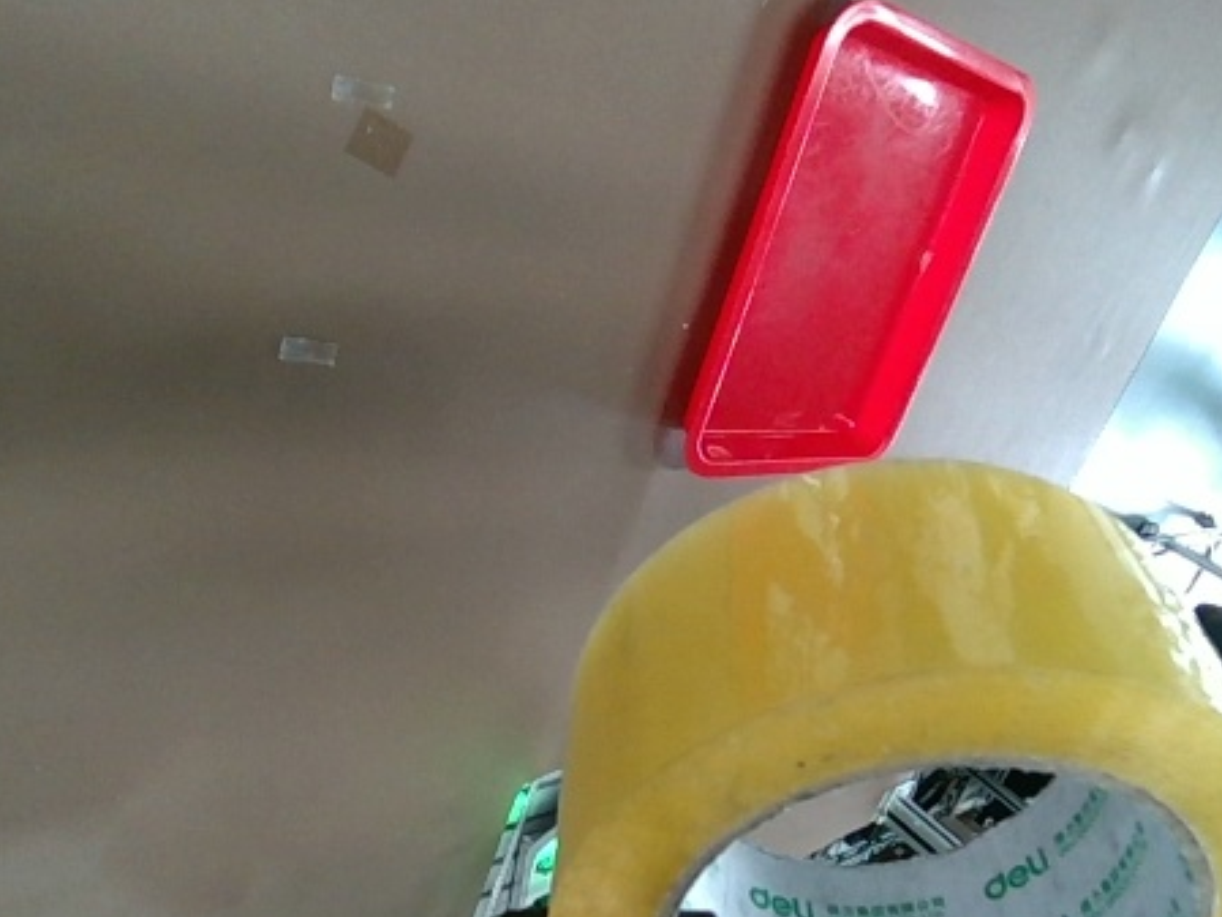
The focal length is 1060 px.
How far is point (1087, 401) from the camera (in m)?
1.277
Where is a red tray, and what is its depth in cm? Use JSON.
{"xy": [899, 145], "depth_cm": 77.4}
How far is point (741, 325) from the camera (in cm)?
74.9
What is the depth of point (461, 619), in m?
0.742
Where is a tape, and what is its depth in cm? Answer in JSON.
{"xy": [869, 621], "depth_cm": 12.8}
